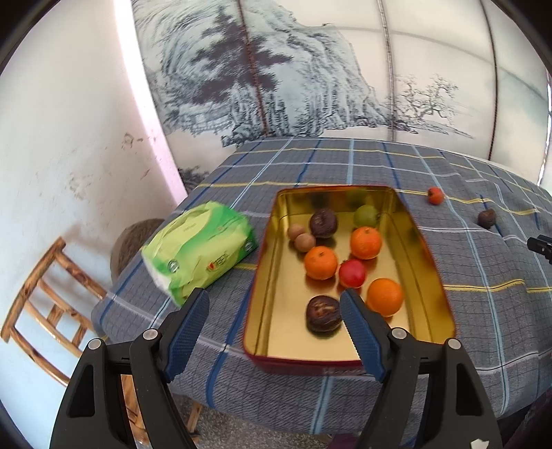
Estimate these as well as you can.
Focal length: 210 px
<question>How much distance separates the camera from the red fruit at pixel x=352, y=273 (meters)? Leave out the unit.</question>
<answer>0.205</answer>
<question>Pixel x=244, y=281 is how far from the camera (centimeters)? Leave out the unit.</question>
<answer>25.1</answer>
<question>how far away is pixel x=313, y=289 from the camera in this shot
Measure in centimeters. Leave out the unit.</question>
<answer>22.8</answer>
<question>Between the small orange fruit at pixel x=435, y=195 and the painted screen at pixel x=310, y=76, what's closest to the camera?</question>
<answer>small orange fruit</answer>
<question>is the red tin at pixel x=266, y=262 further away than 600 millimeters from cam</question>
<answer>No.</answer>
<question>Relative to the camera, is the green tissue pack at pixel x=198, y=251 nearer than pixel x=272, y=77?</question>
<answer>Yes.</answer>
